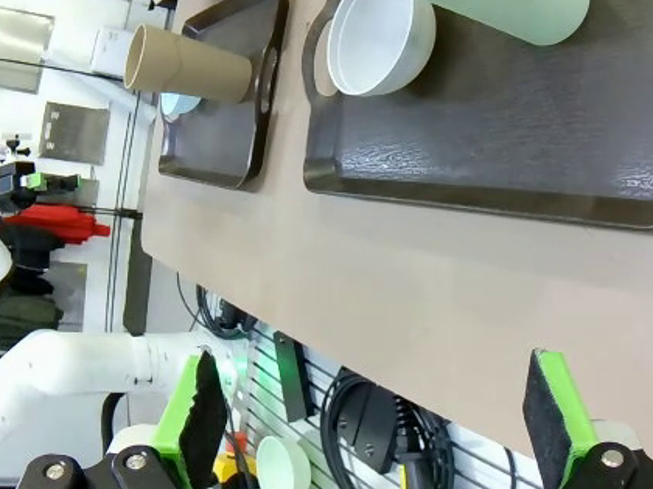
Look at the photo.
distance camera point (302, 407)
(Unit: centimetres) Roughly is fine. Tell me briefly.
About 83 cm from the camera.
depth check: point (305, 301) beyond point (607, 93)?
Yes.
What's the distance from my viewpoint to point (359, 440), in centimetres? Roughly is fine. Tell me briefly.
It's 71 cm away.
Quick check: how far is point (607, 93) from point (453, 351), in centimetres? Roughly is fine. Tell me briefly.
The distance is about 22 cm.
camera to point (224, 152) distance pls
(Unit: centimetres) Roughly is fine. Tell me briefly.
Roughly 80 cm.
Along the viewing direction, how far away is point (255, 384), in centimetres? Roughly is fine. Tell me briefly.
Roughly 98 cm.
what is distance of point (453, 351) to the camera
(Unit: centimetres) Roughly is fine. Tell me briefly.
Its depth is about 42 cm.
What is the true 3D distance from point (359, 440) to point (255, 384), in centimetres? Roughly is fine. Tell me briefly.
Close to 32 cm.
